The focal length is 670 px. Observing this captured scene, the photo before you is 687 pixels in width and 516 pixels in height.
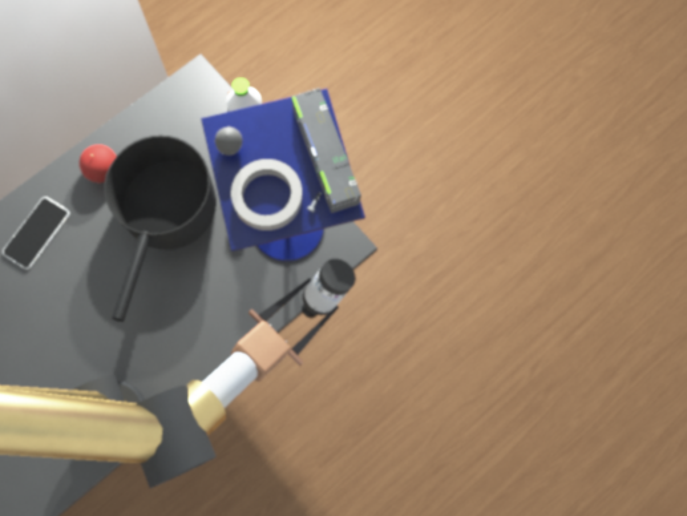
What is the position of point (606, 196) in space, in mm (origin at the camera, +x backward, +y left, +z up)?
(-2269, -864, 206)

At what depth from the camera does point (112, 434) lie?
76.9cm

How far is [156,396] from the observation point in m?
0.822

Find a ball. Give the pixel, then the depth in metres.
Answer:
(229,141), 0.999 metres

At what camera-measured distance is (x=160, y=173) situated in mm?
1350

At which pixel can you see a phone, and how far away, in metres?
(36, 233), 1.300 metres

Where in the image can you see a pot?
(158,200)

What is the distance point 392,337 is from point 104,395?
115.7 cm

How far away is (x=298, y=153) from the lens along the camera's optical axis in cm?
104.3

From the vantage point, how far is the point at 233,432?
2.014m

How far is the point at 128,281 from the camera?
116.0 cm

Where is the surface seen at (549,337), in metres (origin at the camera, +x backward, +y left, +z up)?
(-2.139, -0.636, -0.244)

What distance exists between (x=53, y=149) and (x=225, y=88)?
2.409 feet

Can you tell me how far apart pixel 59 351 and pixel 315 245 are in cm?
53.7

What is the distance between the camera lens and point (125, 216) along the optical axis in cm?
132.3

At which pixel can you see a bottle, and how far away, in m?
[327, 287], 0.998 m

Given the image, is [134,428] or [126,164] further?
[126,164]

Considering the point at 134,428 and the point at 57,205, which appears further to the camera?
the point at 57,205

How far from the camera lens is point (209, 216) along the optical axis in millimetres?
1295

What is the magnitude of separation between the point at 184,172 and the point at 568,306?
53.35 inches
